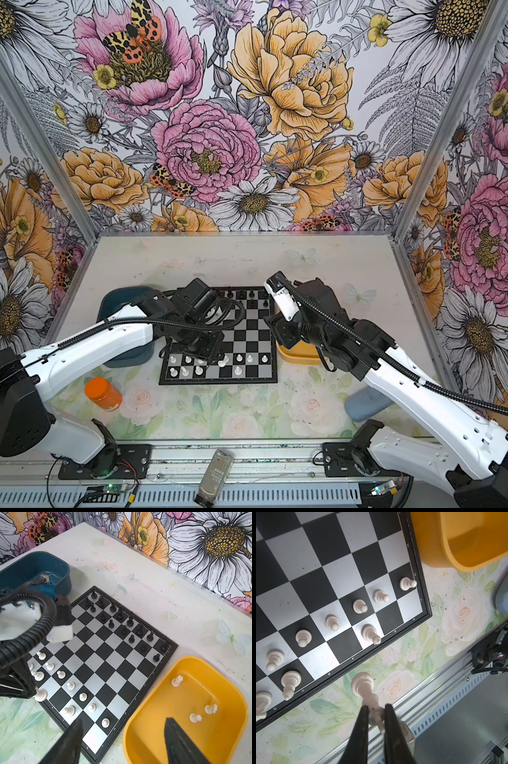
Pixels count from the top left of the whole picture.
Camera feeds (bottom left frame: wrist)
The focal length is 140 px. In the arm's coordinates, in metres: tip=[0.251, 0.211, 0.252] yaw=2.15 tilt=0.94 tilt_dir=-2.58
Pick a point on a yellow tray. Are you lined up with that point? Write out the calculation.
Yellow tray: at (220, 741)
Spot straight below the gripper: (118, 723)
Gap right in the image ~ 0.201 m
Gap up in the image ~ -0.029 m
Image right, in the arm's axes = (cos(yaw), sin(yaw)) = (cos(2.15), sin(2.15)) = (-0.547, 0.837)
Image up, in the arm's axes = (-sin(yaw), cos(yaw)) = (-0.837, -0.547)
Move = gap right * image right + gap up * image up = 0.201 * (-0.547, 0.837) + (-0.029) * (-0.837, -0.547) = (-0.086, 0.184) m
Target = tip + move = (0.251, 0.211) + (-0.086, 0.184) = (0.165, 0.395) m
Distance to move = sqrt((-0.086)**2 + 0.184**2) = 0.203 m
Lined up (within 0.02 m)? 0.203 >= 0.02, so no
